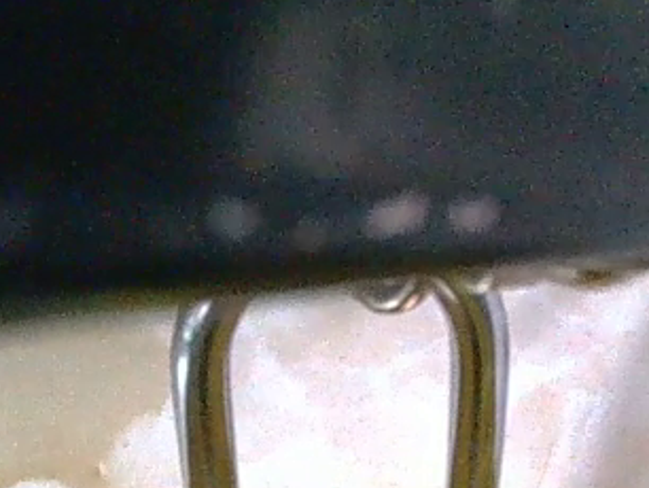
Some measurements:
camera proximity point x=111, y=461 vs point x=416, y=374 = Point x=111, y=461
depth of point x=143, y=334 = 11.0 cm
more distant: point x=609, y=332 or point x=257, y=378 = Point x=609, y=332
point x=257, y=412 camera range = 12.4 cm
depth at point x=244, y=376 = 12.2 cm
